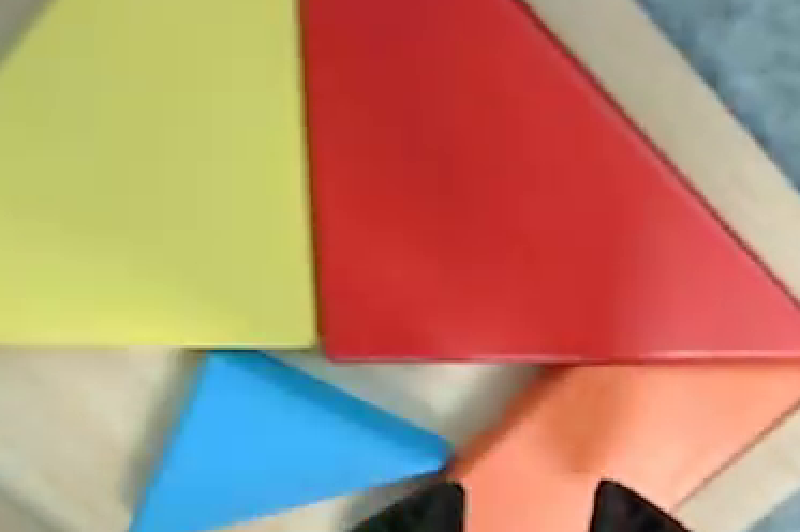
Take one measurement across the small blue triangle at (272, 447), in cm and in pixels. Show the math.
Physical span ≈ 2.3 cm
Edges: (248, 353), (289, 509)
Apparent span = √((289 − 248)² + (509 − 353)²) = 161 px
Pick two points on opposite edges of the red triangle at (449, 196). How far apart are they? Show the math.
Physical span ≈ 4.5 cm
Edges: (320, 316), (585, 72)
Apparent span = √((585 − 320)² + (316 − 72)²) = 360 px
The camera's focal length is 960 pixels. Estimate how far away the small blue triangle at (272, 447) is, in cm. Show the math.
Distance = focal length × physical span / apparent span = 960 × 2.3 / 161 = 13.7 cm
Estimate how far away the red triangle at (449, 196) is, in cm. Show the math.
Distance = focal length × physical span / apparent span = 960 × 4.5 / 360 = 12.0 cm
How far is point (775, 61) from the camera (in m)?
0.12
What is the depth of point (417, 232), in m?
0.12
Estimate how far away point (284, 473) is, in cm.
13.3
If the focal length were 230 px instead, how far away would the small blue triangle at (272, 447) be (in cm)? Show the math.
Distance = focal length × physical span / apparent span = 230 × 2.3 / 161 = 3.3 cm
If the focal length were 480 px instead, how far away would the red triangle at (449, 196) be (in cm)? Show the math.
Distance = focal length × physical span / apparent span = 480 × 4.5 / 360 = 6.0 cm
